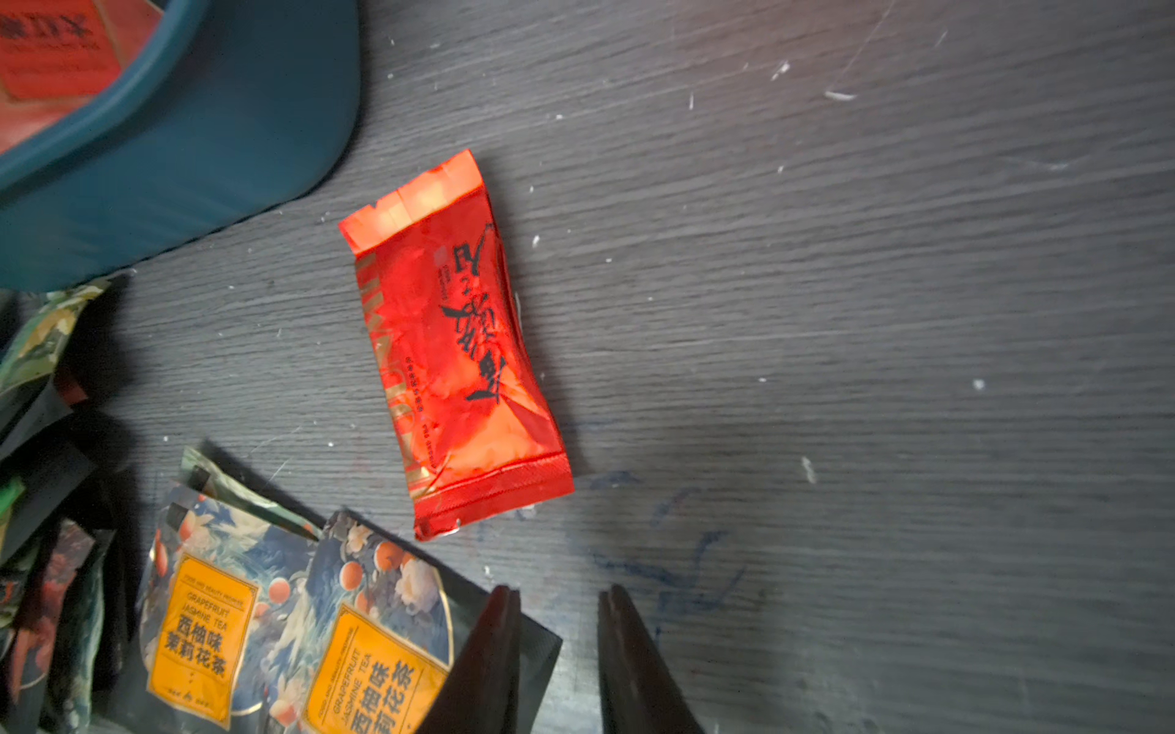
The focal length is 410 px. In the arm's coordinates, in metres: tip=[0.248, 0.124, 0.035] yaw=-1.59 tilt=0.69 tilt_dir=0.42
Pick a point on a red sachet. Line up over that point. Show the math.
Red sachet: pixel (483, 452)
Going straight down, the gripper lands at: (571, 603)
Gap right in the picture ≈ -0.032 m
Gap up in the picture ≈ 0.031 m
Picture right, in the arm's axes = (cos(yaw), sin(yaw)) = (cos(-1.59), sin(-1.59)) = (-0.019, -1.000)
Picture up, in the arm's axes = (-sin(yaw), cos(yaw)) = (1.000, -0.019)
Move = gap right × picture right + gap up × picture up = -0.032 × (-0.019, -1.000) + 0.031 × (1.000, -0.019) = (0.032, 0.031) m
New position = tip + move = (0.248, 0.124) + (0.032, 0.031) = (0.280, 0.155) m
Distance to move = √(0.032² + 0.031²) = 0.045 m
Lined up before the move (within 0.02 m)? 0.045 ≥ 0.02, so no
